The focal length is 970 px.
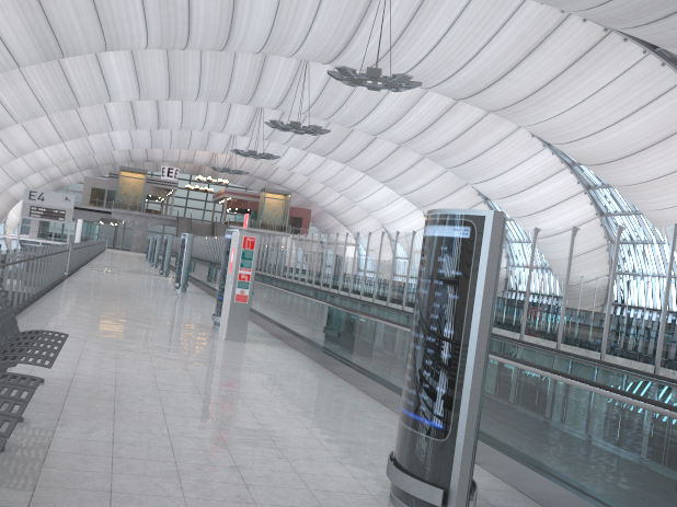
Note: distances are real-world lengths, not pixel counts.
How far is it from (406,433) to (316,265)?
17630 mm

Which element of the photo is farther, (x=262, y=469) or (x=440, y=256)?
(x=262, y=469)

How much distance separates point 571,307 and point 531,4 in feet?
114

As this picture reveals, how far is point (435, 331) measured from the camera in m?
5.84

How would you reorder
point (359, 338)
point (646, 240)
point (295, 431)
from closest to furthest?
point (295, 431) < point (646, 240) < point (359, 338)

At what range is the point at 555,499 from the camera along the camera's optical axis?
6.52 m

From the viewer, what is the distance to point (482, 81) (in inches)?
1902

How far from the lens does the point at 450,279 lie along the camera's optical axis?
5769 mm

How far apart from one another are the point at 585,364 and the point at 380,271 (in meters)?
8.77

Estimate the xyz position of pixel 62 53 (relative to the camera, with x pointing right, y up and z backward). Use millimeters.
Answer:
(-13144, 9565, -46192)

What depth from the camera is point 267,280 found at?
29006 mm

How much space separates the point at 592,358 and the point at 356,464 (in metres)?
2.94

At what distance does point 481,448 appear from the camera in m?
7.89

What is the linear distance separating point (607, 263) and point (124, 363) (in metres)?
5.56

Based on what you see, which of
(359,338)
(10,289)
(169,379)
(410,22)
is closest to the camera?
(169,379)

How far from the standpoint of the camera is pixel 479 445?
7.94 m

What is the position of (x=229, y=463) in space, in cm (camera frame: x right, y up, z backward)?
(-75, -145, -669)

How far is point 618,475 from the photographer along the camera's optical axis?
5.99 meters

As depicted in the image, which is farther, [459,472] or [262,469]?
[262,469]

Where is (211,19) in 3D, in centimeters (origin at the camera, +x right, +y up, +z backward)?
(-579, 1073, -4432)

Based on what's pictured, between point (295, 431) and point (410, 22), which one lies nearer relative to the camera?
point (295, 431)

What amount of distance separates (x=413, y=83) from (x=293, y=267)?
15.9 meters

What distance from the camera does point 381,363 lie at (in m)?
11.4
